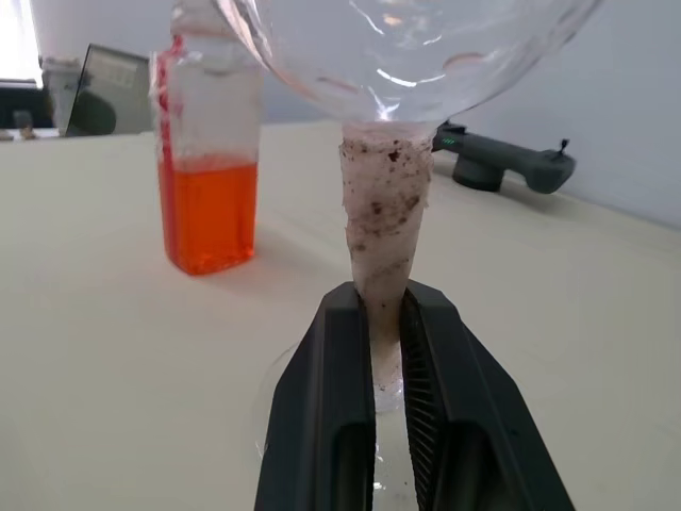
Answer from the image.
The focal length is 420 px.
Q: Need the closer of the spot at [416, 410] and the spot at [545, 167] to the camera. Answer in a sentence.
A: The closer one is the spot at [416, 410].
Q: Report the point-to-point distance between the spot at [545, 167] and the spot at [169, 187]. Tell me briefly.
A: Around 39.0 cm.
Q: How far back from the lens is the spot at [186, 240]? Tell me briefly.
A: Somewhere near 26.9 cm.
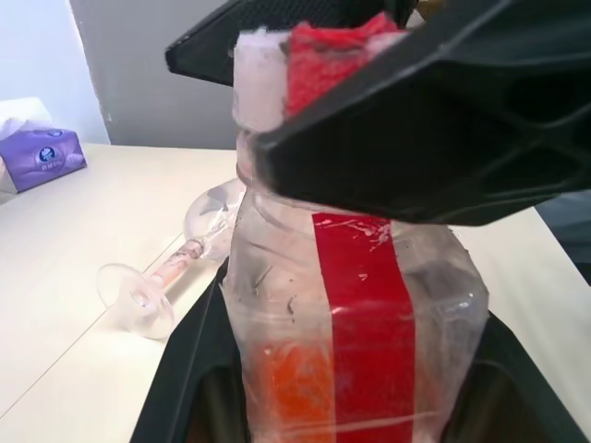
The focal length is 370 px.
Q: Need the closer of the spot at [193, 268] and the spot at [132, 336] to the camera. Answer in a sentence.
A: The closer one is the spot at [132, 336].
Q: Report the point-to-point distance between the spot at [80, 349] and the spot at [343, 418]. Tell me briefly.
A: Around 27.8 cm.
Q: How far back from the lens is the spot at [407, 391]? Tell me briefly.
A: Somewhere near 5.9 cm.
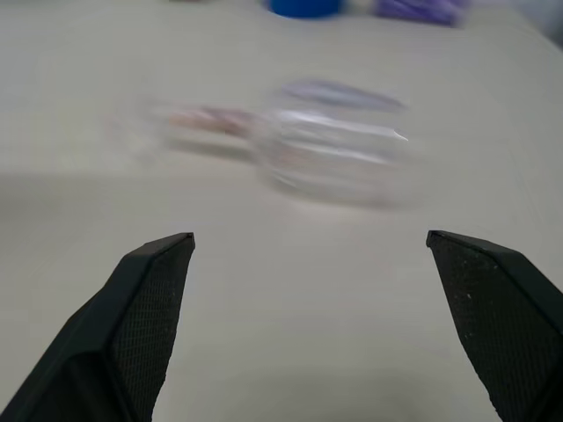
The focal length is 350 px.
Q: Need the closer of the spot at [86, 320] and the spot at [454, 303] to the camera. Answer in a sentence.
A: The closer one is the spot at [86, 320].
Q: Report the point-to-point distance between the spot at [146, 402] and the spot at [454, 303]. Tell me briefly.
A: Around 7.6 cm.
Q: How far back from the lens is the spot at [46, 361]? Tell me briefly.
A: Somewhere near 5.6 cm.
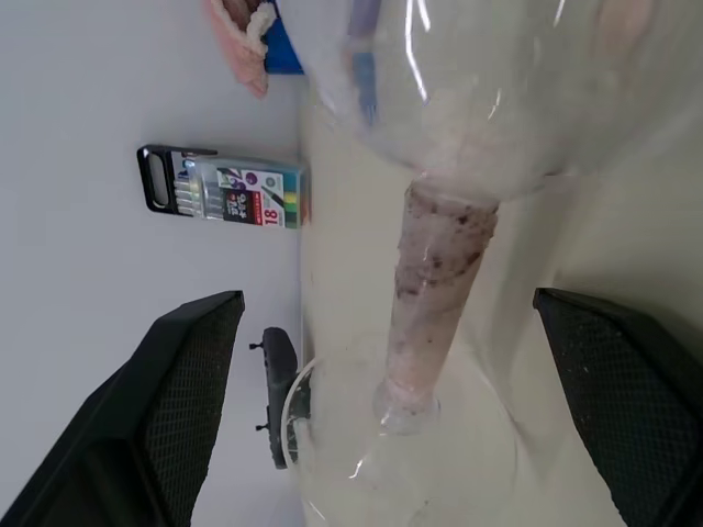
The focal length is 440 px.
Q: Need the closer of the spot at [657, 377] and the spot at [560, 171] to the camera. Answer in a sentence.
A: The closer one is the spot at [657, 377].
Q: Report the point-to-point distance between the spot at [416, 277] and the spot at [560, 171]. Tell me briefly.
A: Around 3.7 cm.
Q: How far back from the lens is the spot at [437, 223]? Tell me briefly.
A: Somewhere near 8.2 cm.
